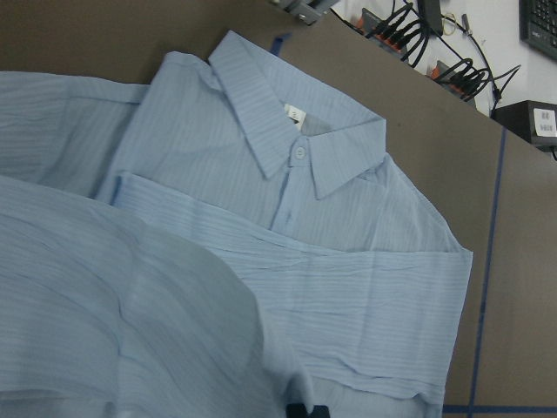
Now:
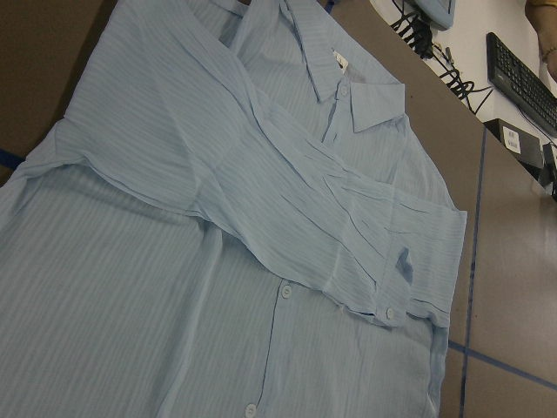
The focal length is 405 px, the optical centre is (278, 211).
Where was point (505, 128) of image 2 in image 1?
[536, 110]
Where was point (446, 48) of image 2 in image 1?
[463, 15]
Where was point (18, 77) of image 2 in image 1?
out of view
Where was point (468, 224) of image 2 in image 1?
[477, 259]
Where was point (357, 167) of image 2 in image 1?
[321, 243]
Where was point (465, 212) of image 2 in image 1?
[470, 253]
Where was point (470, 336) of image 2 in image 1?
[476, 390]
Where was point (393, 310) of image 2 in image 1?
[372, 398]
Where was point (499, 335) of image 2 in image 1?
[514, 375]
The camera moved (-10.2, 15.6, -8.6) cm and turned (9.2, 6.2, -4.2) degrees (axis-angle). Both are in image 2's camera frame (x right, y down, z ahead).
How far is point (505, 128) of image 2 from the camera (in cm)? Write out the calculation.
In image 1: (536, 110)
Lens distortion: small
Corrected for the turn = (536, 110) rotated by (-9.2, -6.2, 4.2) degrees = (477, 197)
Disparity in y = 197 - 128 = 69 px
Pixels from centre = 197 - 211 = -14 px
Depth = (focal length * move down - pixels from centre * move ahead) / disparity = (405 * 15.6 - (-14) * (-8.6)) / 69 = (6318 - 120.4) / 69 = 6197.6 / 69 = 89.8 cm
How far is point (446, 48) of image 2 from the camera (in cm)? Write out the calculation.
In image 1: (463, 15)
Lens distortion: small
Corrected for the turn = (463, 15) rotated by (-9.2, -6.2, 4.2) degrees = (414, 107)
Disparity in y = 107 - 48 = 59 px
Pixels from centre = 107 - 211 = -104 px
Depth = (focal length * move down - pixels from centre * move ahead) / disparity = (405 * 15.6 - (-104) * (-8.6)) / 59 = (6318 - 894.4) / 59 = 5423.6 / 59 = 91.9 cm
